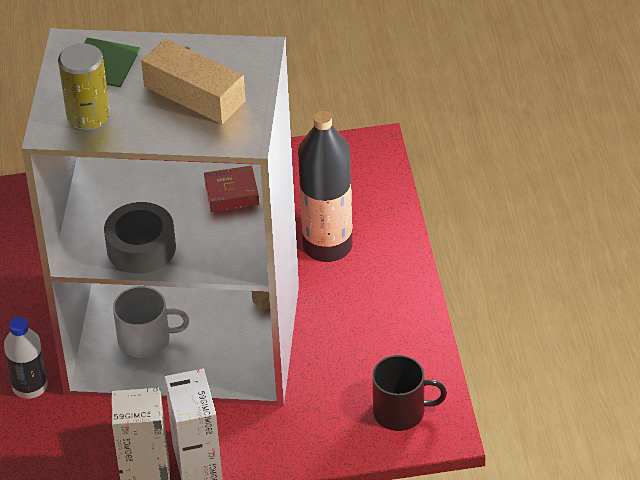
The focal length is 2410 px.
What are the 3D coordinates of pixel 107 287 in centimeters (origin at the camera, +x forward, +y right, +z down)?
(415.8, -36.7, 8.2)

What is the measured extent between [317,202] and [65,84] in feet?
2.224

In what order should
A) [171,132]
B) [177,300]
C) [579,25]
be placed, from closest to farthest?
[171,132], [177,300], [579,25]

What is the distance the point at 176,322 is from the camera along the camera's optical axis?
4.100 meters

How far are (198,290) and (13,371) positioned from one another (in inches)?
14.56

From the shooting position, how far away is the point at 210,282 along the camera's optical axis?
12.390ft

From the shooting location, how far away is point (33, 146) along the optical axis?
3.588 m

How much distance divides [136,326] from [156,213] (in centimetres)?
25.8

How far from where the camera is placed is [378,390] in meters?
3.889

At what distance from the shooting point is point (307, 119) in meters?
5.454

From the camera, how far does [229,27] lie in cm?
567.1

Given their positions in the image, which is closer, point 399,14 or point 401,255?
point 401,255

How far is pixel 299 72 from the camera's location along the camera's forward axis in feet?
18.240

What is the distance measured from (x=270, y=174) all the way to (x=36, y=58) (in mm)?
2124

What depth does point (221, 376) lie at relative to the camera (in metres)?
4.016

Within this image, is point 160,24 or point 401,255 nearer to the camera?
point 401,255

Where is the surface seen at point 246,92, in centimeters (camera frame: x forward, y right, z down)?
(365.3, -11.2, -22.4)
